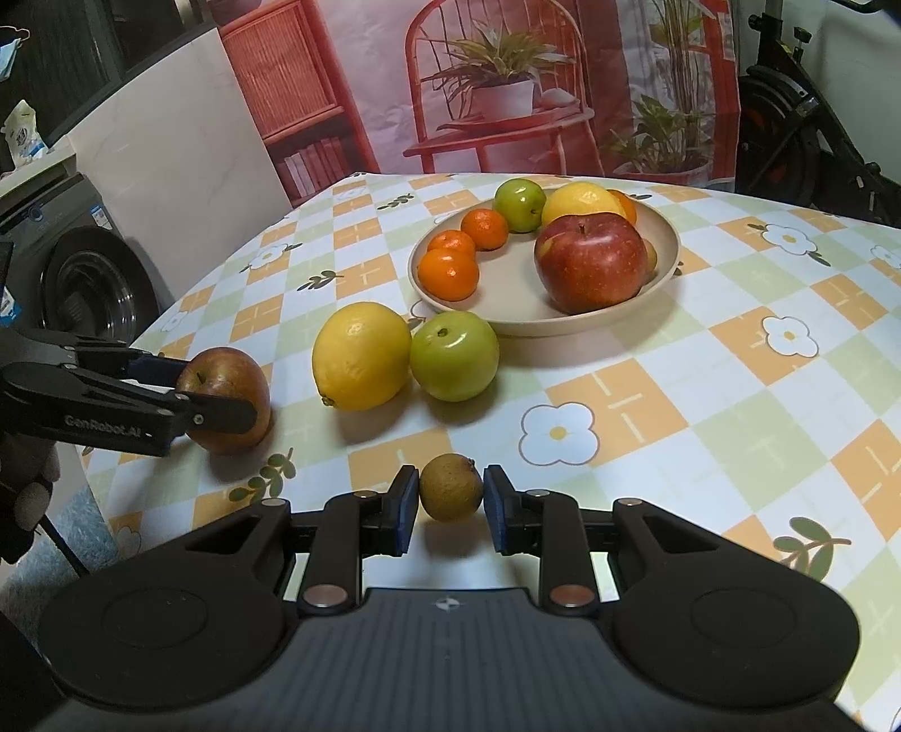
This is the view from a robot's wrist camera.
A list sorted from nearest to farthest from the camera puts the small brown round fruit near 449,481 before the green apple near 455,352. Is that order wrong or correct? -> correct
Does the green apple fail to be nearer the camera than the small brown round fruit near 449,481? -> yes
